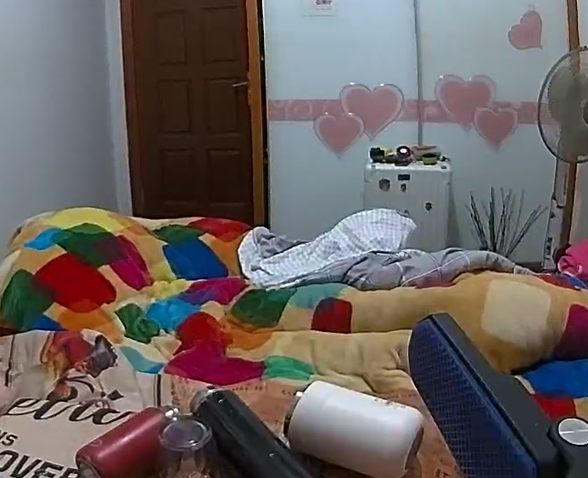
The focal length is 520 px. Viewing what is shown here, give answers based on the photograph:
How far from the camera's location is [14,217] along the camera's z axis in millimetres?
2076

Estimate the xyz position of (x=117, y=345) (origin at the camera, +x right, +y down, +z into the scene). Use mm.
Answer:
(-320, 205, 928)

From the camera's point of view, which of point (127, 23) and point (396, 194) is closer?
point (396, 194)

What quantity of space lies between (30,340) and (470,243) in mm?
1992

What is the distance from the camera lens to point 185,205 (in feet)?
10.43

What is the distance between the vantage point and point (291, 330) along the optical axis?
1034 millimetres

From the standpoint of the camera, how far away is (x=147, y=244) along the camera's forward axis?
4.144 feet

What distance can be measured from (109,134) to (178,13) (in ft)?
2.81

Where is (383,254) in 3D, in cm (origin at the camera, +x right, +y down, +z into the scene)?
(19.2, 3.5, 112.2)

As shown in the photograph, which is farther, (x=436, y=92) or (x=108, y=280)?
(x=436, y=92)

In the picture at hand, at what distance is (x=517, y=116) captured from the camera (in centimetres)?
222.2

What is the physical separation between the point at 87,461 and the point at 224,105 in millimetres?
2688

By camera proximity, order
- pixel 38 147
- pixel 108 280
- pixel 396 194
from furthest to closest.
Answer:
pixel 38 147 > pixel 396 194 > pixel 108 280

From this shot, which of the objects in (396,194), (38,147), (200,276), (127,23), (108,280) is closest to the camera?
(108,280)

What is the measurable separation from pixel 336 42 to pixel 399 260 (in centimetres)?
145.6

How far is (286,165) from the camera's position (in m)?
2.43

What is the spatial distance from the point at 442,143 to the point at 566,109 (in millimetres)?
688

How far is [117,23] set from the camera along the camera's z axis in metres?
2.86

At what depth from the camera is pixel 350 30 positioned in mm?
2217

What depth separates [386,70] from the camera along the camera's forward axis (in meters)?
2.25

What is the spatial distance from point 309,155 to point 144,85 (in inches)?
48.87

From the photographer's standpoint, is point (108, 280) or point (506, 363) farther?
point (108, 280)

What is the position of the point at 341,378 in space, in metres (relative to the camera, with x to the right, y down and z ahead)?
(0.088, 0.239, 0.885)
